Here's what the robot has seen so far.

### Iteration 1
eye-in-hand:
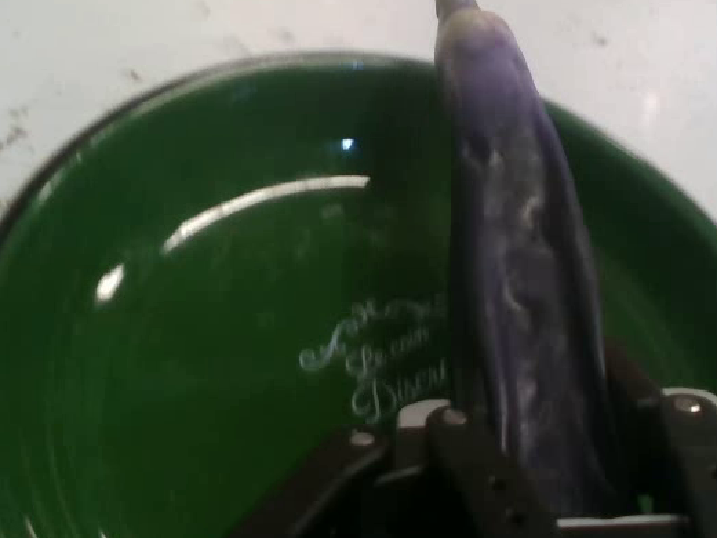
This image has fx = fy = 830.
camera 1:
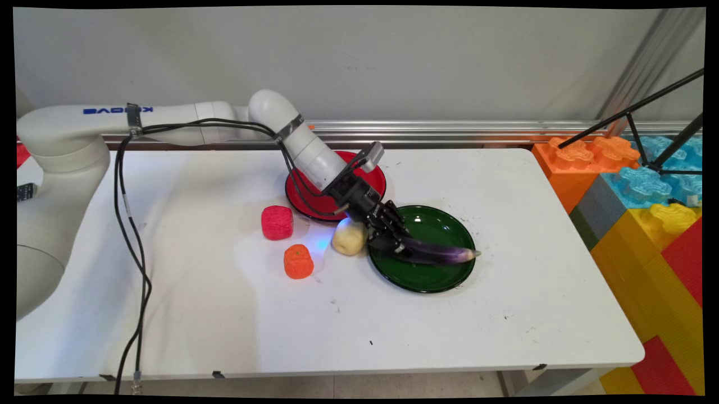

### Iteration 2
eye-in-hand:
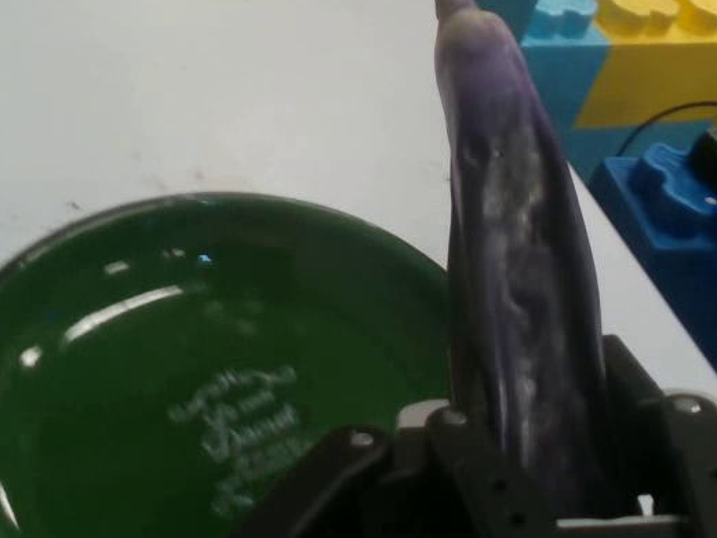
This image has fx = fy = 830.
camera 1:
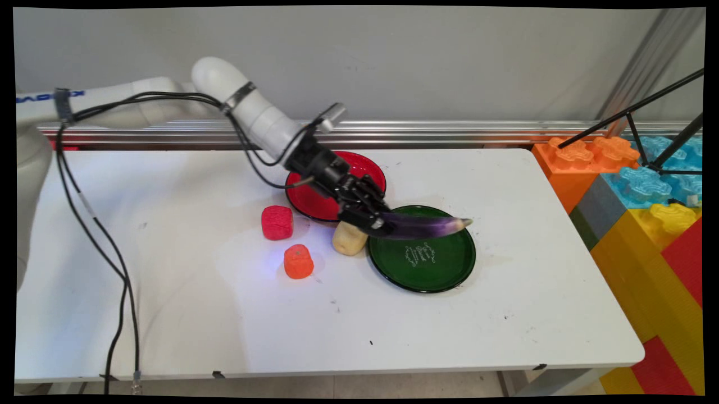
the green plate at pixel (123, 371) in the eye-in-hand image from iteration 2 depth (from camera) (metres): 0.34

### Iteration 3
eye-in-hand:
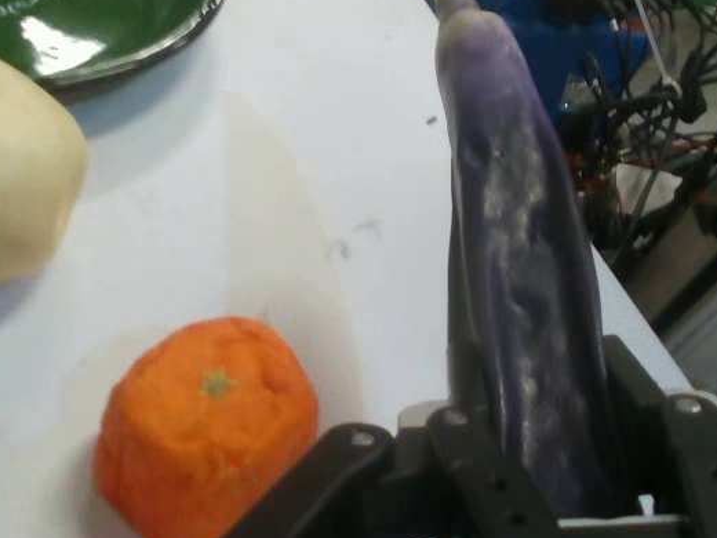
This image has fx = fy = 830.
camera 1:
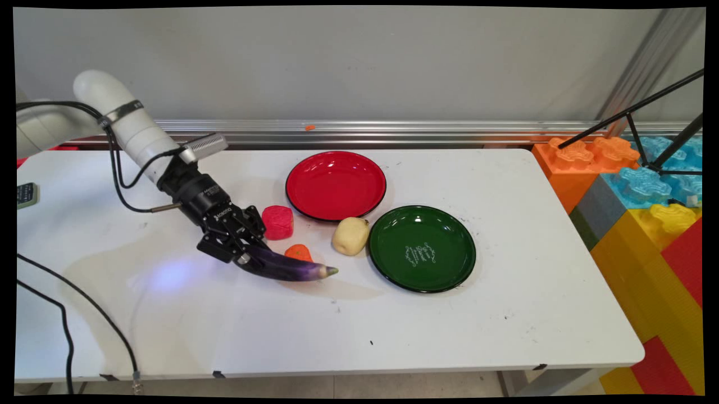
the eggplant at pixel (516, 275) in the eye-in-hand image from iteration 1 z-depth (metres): 0.17
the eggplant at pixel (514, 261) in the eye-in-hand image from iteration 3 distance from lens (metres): 0.17
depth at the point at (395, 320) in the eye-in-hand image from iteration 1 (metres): 0.25
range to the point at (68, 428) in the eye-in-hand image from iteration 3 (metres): 0.26
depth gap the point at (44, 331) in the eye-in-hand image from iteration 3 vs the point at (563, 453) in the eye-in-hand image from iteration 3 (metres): 0.12
